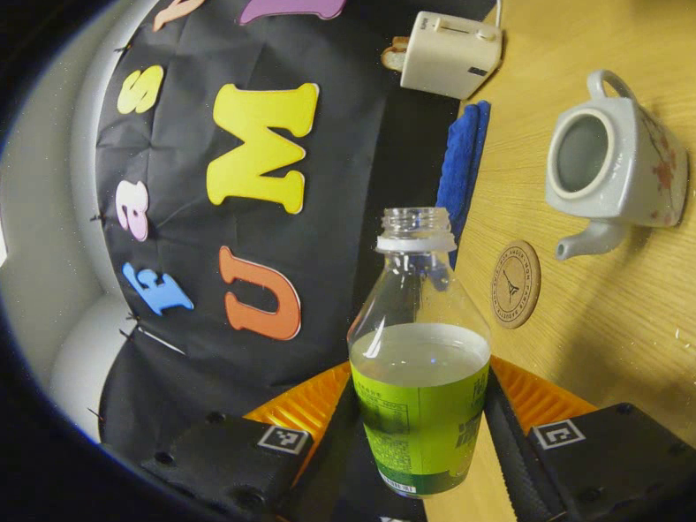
I want the one farther from the camera, the spot at pixel (291, 421) or the spot at pixel (228, 152).
Answer:
The spot at pixel (228, 152).
Check which of the spot at pixel (618, 263) and the spot at pixel (456, 163) is farther from the camera.
Answer:
The spot at pixel (456, 163).
Are the camera and the spot at pixel (199, 342) separated by more than 200 centimeters? Answer yes or no.
Answer:
No.
Depth to the spot at pixel (398, 177), please.
Answer:
Approx. 56.9 centimeters.
For this image, determine the depth of the spot at pixel (270, 96).
Answer:
Approx. 53.3 centimeters.
